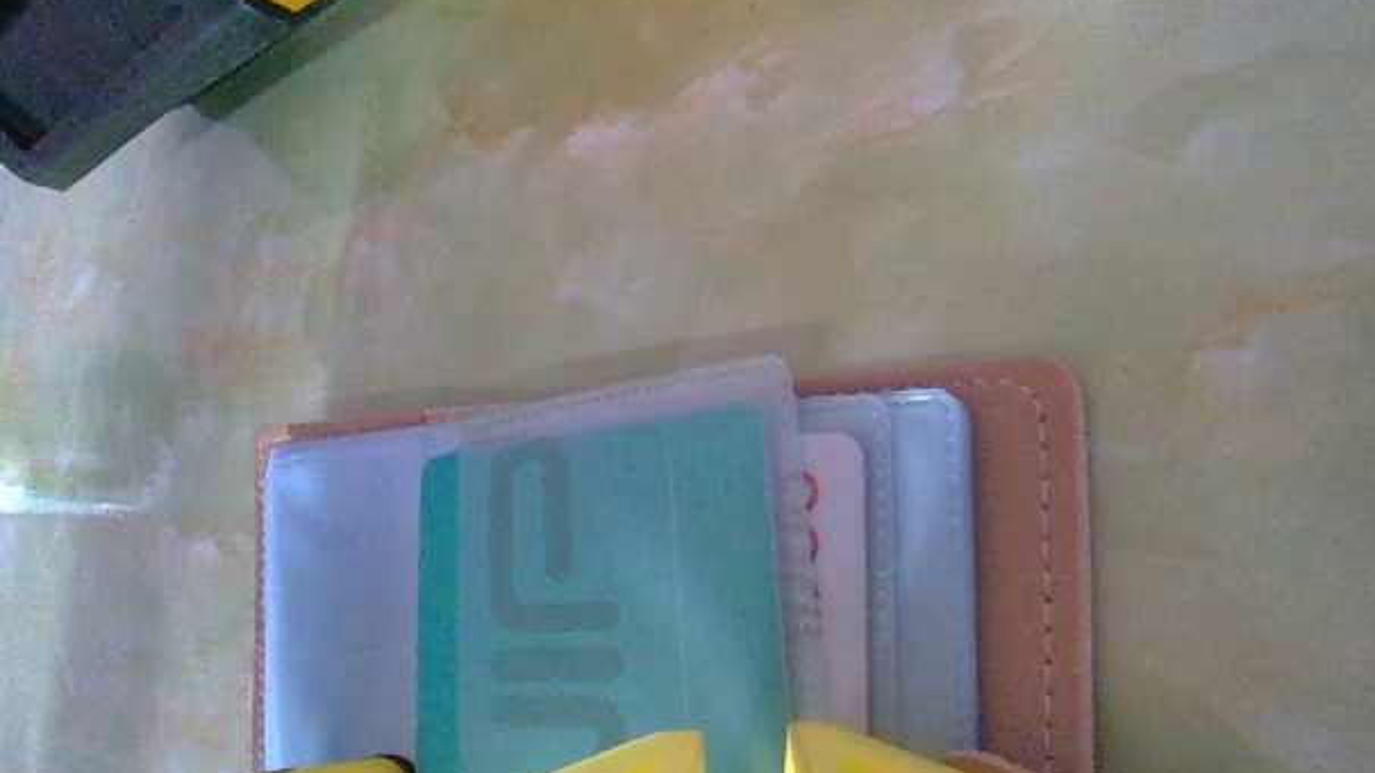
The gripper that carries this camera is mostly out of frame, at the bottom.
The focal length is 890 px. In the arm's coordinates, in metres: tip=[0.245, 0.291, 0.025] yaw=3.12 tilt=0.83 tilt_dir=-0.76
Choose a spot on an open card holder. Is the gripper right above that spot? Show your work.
Open card holder: pixel (1039, 558)
Spot straight below the gripper: (758, 768)
Offset right in the image ~ 0.029 m
Offset up in the image ~ 0.022 m
Image right, in the arm's axes = (cos(yaw), sin(yaw)) = (cos(3.12), sin(3.12)) = (-1.000, 0.022)
Image up, in the arm's axes = (-sin(yaw), cos(yaw)) = (-0.022, -1.000)
Move = offset right * image right + offset up * image up = 0.029 * (-1.000, 0.022) + 0.022 * (-0.022, -1.000) = (-0.029, -0.021) m
Goal = tip + move = (0.245, 0.291) + (-0.029, -0.021) = (0.216, 0.270) m
Distance to move = sqrt((-0.029)**2 + (-0.021)**2) = 0.036 m
Lined up (within 0.02 m)? 0.036 >= 0.02, so no
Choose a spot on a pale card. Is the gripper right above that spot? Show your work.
Pale card: pixel (832, 546)
Spot straight below the gripper: (758, 768)
Offset right in the image ~ 0.009 m
Offset up in the image ~ 0.023 m
Image right, in the arm's axes = (cos(yaw), sin(yaw)) = (cos(3.12), sin(3.12)) = (-1.000, 0.022)
Image up, in the arm's axes = (-sin(yaw), cos(yaw)) = (-0.022, -1.000)
Move = offset right * image right + offset up * image up = 0.009 * (-1.000, 0.022) + 0.023 * (-0.022, -1.000) = (-0.010, -0.023) m
Goal = tip + move = (0.245, 0.291) + (-0.010, -0.023) = (0.235, 0.268) m
Distance to move = sqrt((-0.010)**2 + (-0.023)**2) = 0.025 m
Lined up (within 0.02 m)? 0.025 >= 0.02, so no
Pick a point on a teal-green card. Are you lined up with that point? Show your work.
Teal-green card: pixel (603, 603)
Spot straight below the gripper: (758, 768)
Offset right in the image ~ -0.021 m
Offset up in the image ~ 0.017 m
Image right, in the arm's axes = (cos(yaw), sin(yaw)) = (cos(3.12), sin(3.12)) = (-1.000, 0.022)
Image up, in the arm's axes = (-sin(yaw), cos(yaw)) = (-0.022, -1.000)
Move = offset right * image right + offset up * image up = -0.021 * (-1.000, 0.022) + 0.017 * (-0.022, -1.000) = (0.021, -0.017) m
Goal = tip + move = (0.245, 0.291) + (0.021, -0.017) = (0.266, 0.274) m
Distance to move = sqrt(0.021**2 + (-0.017)**2) = 0.027 m
Lined up (within 0.02 m)? 0.027 >= 0.02, so no
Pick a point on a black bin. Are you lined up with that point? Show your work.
Black bin: pixel (92, 48)
Spot straight below the gripper: (758, 768)
Offset right in the image ~ -0.129 m
Offset up in the image ~ 0.115 m
Image right, in the arm's axes = (cos(yaw), sin(yaw)) = (cos(3.12), sin(3.12)) = (-1.000, 0.022)
Image up, in the arm's axes = (-sin(yaw), cos(yaw)) = (-0.022, -1.000)
Move = offset right * image right + offset up * image up = -0.129 * (-1.000, 0.022) + 0.115 * (-0.022, -1.000) = (0.126, -0.118) m
Goal = tip + move = (0.245, 0.291) + (0.126, -0.118) = (0.371, 0.173) m
Distance to move = sqrt(0.126**2 + (-0.118)**2) = 0.173 m
Lined up (within 0.02 m)? 0.173 >= 0.02, so no
